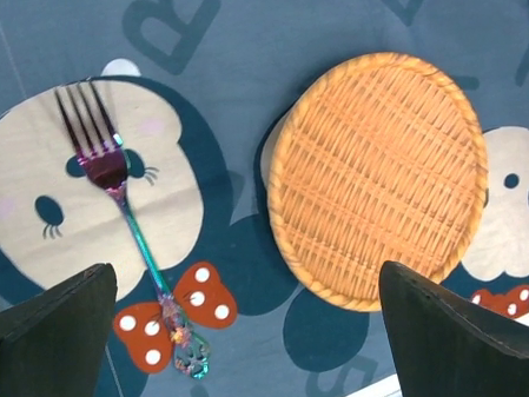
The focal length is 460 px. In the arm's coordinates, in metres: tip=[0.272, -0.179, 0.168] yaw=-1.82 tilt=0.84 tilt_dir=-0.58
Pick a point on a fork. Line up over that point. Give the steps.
Fork: pixel (104, 160)
Going straight down, the gripper lands at: (167, 224)
Gap right in the picture ≈ -0.037 m
Gap up in the picture ≈ 0.040 m
Picture right, in the arm's axes = (cos(yaw), sin(yaw)) = (cos(-1.82), sin(-1.82)) = (-0.247, -0.969)
Picture up, in the arm's axes = (-sin(yaw), cos(yaw)) = (0.969, -0.247)
Move = gap right · picture right + gap up · picture up = -0.037 · (-0.247, -0.969) + 0.040 · (0.969, -0.247) = (0.048, 0.026) m
Target = tip + move = (0.272, -0.179) + (0.048, 0.026) = (0.320, -0.153) m
Length of the move = √(0.048² + 0.026²) = 0.055 m
Lined up already (within 0.02 m)? 0.055 ≥ 0.02, so no
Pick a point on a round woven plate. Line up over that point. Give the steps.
Round woven plate: pixel (379, 178)
Going straight down, the gripper lands at: (167, 224)
Gap right in the picture ≈ 0.153 m
Gap up in the picture ≈ 0.029 m
Picture right, in the arm's axes = (cos(yaw), sin(yaw)) = (cos(-1.82), sin(-1.82)) = (-0.247, -0.969)
Picture up, in the arm's axes = (-sin(yaw), cos(yaw)) = (0.969, -0.247)
Move = gap right · picture right + gap up · picture up = 0.153 · (-0.247, -0.969) + 0.029 · (0.969, -0.247) = (-0.010, -0.155) m
Target = tip + move = (0.272, -0.179) + (-0.010, -0.155) = (0.262, -0.334) m
Length of the move = √((-0.010)² + (-0.155)²) = 0.155 m
Lined up already (within 0.02 m)? 0.155 ≥ 0.02, so no
